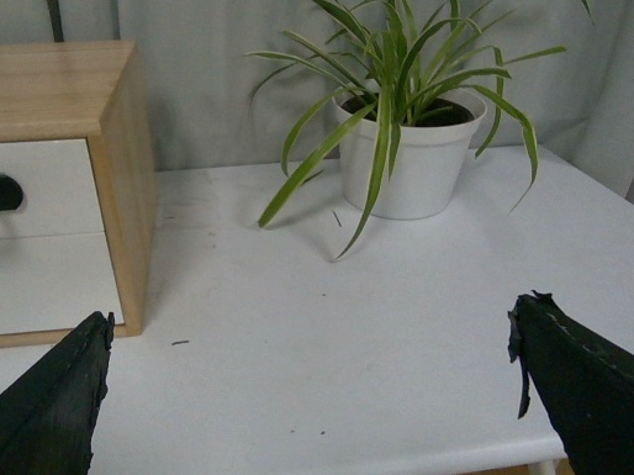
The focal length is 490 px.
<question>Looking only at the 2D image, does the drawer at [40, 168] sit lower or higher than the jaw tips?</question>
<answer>higher</answer>
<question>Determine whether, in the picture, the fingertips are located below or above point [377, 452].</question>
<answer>above</answer>
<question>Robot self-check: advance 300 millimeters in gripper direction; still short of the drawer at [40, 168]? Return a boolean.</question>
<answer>false</answer>
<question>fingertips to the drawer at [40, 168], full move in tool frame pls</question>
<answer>6.3 inches left, 3.3 inches down and 9.4 inches forward</answer>
